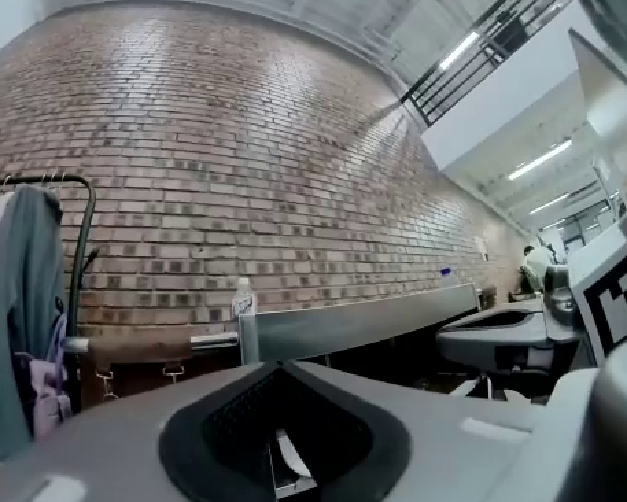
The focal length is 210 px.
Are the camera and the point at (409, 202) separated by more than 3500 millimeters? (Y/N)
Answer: N
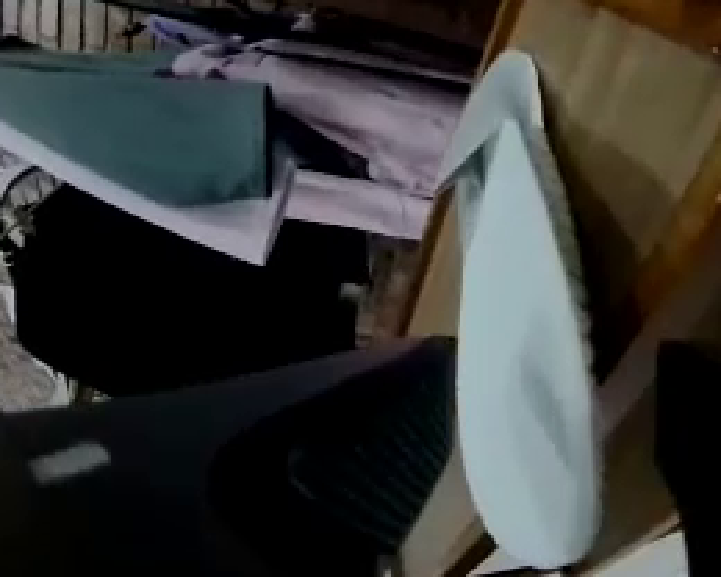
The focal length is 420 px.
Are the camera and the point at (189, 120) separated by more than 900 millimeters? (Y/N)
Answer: N
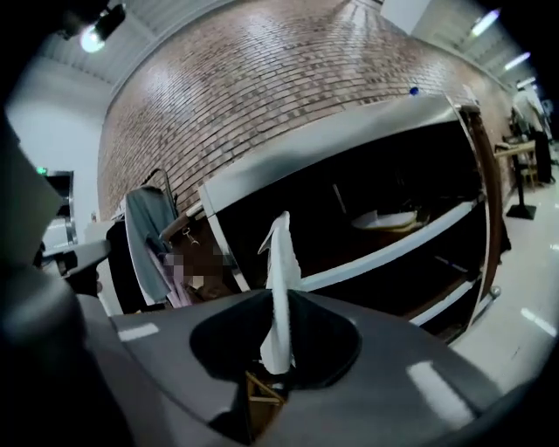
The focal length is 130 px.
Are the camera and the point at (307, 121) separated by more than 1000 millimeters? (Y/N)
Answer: N
